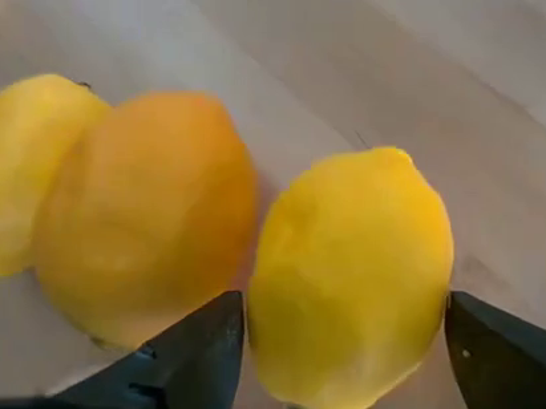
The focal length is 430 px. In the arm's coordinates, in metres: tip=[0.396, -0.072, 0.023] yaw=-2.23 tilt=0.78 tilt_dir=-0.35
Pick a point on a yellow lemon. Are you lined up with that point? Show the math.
Yellow lemon: at (351, 280)
Spot straight below the gripper: (351, 310)
Offset right in the image ~ 0.005 m
Offset up in the image ~ 0.002 m
Image right, in the arm's axes = (cos(yaw), sin(yaw)) = (cos(-2.23), sin(-2.23)) = (-0.612, -0.790)
Image up, in the arm's axes = (-sin(yaw), cos(yaw)) = (0.790, -0.612)
Move = offset right * image right + offset up * image up = 0.005 * (-0.612, -0.790) + 0.002 * (0.790, -0.612) = (-0.001, -0.005) m
New position = tip + move = (0.396, -0.072) + (-0.001, -0.005) = (0.395, -0.077) m
Length of the move = sqrt((-0.001)**2 + (-0.005)**2) = 0.005 m
Lined up (within 0.02 m)? 0.005 < 0.02, so yes
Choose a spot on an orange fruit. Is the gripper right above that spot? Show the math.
Orange fruit: at (145, 214)
Spot straight below the gripper: (351, 310)
Offset right in the image ~ -0.044 m
Offset up in the image ~ 0.021 m
Image right, in the arm's axes = (cos(yaw), sin(yaw)) = (cos(-2.23), sin(-2.23)) = (-0.612, -0.790)
Image up, in the arm's axes = (-sin(yaw), cos(yaw)) = (0.790, -0.612)
Move = offset right * image right + offset up * image up = -0.044 * (-0.612, -0.790) + 0.021 * (0.790, -0.612) = (0.044, 0.022) m
New position = tip + move = (0.396, -0.072) + (0.044, 0.022) = (0.440, -0.050) m
Length of the move = sqrt(0.044**2 + 0.022**2) = 0.049 m
Lined up (within 0.02 m)? 0.049 >= 0.02, so no
